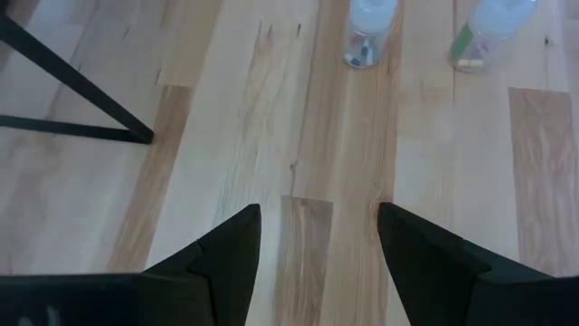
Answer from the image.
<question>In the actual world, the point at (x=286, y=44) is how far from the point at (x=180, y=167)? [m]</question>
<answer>About 0.145 m</answer>
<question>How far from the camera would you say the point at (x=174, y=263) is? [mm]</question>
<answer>About 63 mm</answer>
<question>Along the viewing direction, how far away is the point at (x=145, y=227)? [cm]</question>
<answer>About 22.7 cm</answer>
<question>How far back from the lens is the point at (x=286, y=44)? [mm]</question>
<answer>About 270 mm</answer>
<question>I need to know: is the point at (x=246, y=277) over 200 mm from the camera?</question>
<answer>No</answer>
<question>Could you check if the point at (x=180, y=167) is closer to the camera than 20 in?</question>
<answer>Yes</answer>
